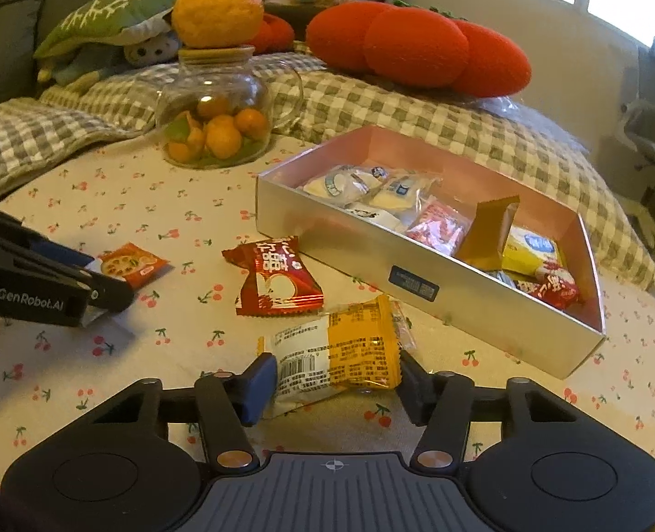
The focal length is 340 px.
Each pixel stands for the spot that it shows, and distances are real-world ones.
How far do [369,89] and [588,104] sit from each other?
197.4cm

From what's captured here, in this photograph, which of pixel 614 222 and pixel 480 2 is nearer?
pixel 614 222

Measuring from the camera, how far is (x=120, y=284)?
6.77 inches

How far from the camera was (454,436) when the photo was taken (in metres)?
0.062

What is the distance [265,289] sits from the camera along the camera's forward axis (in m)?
0.188

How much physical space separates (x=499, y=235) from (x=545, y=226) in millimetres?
137

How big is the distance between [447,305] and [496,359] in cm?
4.7

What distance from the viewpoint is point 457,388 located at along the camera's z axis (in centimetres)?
8.3

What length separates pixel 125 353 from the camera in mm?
161

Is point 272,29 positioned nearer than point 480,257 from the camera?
No

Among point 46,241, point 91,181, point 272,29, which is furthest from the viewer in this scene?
point 272,29

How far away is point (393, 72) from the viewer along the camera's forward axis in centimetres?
38.0

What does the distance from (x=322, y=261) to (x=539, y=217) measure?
24.5 centimetres

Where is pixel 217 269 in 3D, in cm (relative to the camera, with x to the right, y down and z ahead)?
(-7.4, 0.2, 22.2)

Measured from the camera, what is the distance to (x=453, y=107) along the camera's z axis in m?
0.406

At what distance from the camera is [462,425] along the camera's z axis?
6.6 cm

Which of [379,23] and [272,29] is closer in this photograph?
[379,23]

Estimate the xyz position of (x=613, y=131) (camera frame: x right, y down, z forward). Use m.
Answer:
(1.717, -0.840, 1.401)

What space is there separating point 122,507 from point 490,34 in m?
0.546

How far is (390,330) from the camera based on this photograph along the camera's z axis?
0.133 meters

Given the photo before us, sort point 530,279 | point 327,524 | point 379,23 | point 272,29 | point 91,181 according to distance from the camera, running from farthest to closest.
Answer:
point 272,29, point 379,23, point 91,181, point 530,279, point 327,524

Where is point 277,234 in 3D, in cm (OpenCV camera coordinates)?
(-3.7, -2.3, 24.6)

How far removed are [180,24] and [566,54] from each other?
2154 mm
